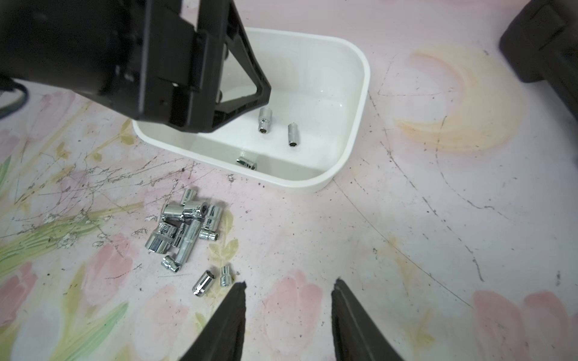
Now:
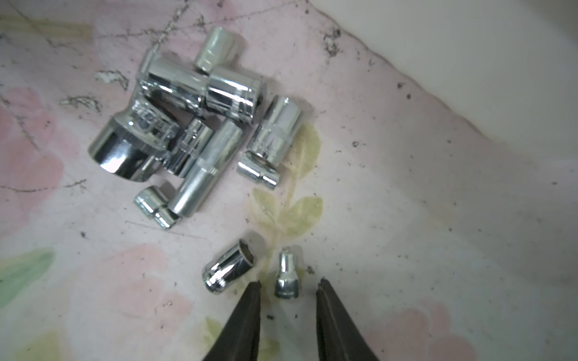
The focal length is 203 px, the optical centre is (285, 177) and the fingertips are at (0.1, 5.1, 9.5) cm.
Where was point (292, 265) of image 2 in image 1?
[228, 271]
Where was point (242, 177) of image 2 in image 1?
[204, 240]
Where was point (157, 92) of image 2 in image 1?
[167, 217]
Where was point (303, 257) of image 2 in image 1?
[233, 268]
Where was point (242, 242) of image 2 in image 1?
[207, 271]
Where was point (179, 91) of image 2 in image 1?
[175, 214]
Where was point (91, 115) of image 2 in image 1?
[143, 235]
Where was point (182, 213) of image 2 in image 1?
[180, 262]
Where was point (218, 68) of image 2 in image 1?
[188, 201]
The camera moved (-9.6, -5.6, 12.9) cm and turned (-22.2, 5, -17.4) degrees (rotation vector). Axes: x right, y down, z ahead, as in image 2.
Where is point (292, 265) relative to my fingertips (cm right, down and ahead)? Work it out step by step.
In image 1: (228, 271)
Lens distortion: small, but non-square pixels can throw off triangulation
Depth by eye ≈ 9.9 cm
Right of the camera ≈ 0.3 cm
Down from the camera ≈ 4.0 cm
Offset = (right, down, depth) - fingertips = (0.3, 4.0, 9.9) - (0.1, 5.1, 9.5) = (0.2, -1.1, 0.4) cm
Is that point where the fingertips would close? maybe
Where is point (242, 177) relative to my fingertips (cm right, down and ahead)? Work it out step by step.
In image 1: (204, 240)
Lens distortion: small
With the camera's turn undone = (204, 240) rotated by (22.2, -5, 17.4) degrees = (181, 131)
Disparity in x = 181 - 242 = -61 px
Pixels from centre = 181 - 285 = -104 px
Depth = (focal length * move right - pixels from centre * move ahead) / disparity = (203 * (-9.6) - (-104) * 12.9) / (-61) = (-1948.8 - (-1341.6)) / (-61) = -607.2 / (-61) = 10.0 cm
Right of the camera = (x - centre x) * depth / focal length = (242 - 285) * 10.0 / 203 = -2.1 cm
Down from the camera = (y - centre y) * depth / focal length = (177 - 177) * 10.0 / 203 = 0.0 cm
Offset = (right, down, depth) - fingertips = (-2.1, 0.0, 10.0) - (0.1, 5.1, 9.5) = (-2.2, -5.1, 0.5) cm
Is that point where the fingertips would close? no
